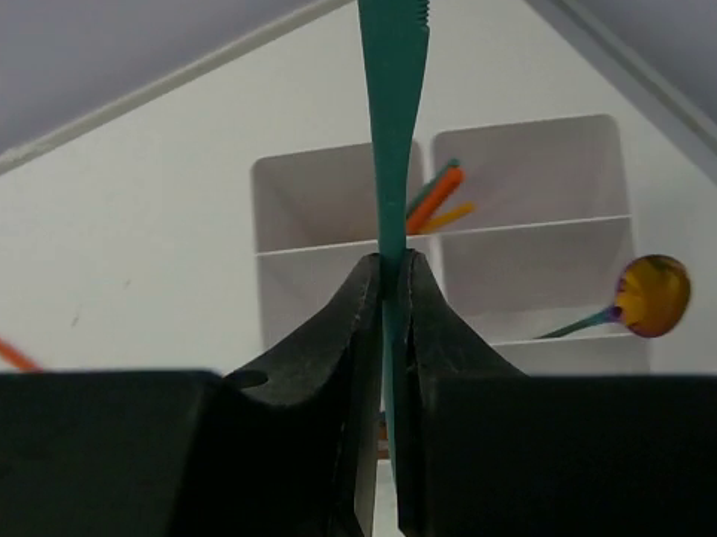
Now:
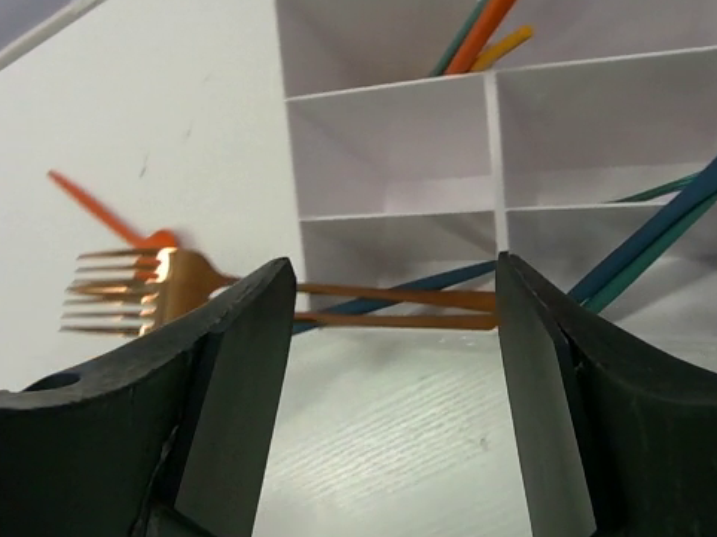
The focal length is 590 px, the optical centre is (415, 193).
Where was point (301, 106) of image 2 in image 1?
[268, 260]
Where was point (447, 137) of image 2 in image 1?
hidden
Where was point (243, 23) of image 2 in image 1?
[188, 180]
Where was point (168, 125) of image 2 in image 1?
[107, 275]
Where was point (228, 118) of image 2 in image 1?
[171, 268]
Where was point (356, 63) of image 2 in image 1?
[311, 223]
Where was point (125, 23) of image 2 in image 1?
[65, 175]
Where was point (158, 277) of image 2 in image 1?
hidden
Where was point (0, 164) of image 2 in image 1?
out of view
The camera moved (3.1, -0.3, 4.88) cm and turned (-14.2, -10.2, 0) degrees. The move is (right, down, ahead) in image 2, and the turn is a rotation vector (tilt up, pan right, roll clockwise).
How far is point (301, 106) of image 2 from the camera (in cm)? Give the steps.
In image 1: (268, 260)
Lens distortion: small
Corrected for the turn = (268, 260) rotated by (14.2, 10.2, 0) degrees = (376, 113)
Shift in x = 376 − 301 = 75 px
Pixels from centre = 376 − 415 = -39 px
Depth = (focal length × move right − pixels from centre × move ahead) ÷ shift = (590 × 3.1 − (-39) × 4.88) ÷ 75 = (1829 − (-190.32)) ÷ 75 = 2019.32 ÷ 75 = 26.9 cm
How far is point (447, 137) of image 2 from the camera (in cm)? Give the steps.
In image 1: hidden, so can't triangulate
Depth ≈ 28.5 cm
